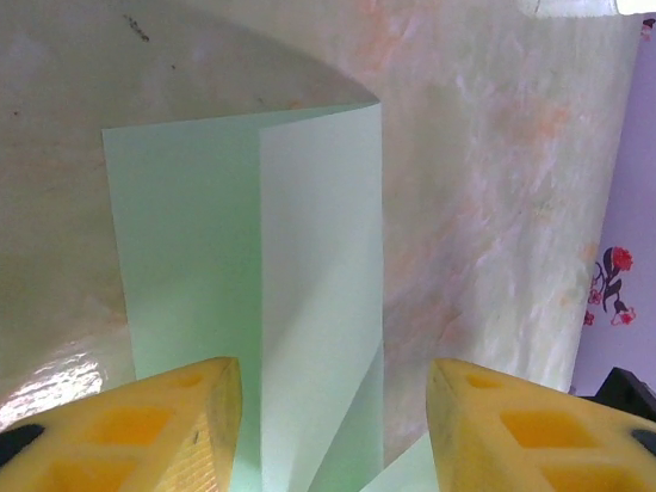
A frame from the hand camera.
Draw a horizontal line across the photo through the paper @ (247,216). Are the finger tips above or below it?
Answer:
The finger tips appear below the paper @ (247,216) in the photo.
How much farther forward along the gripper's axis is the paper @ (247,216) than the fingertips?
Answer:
38 millimetres in the pointing direction.
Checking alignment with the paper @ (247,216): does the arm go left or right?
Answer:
Should be left.
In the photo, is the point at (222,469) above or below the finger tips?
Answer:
The point at (222,469) appears below the finger tips in the photo.
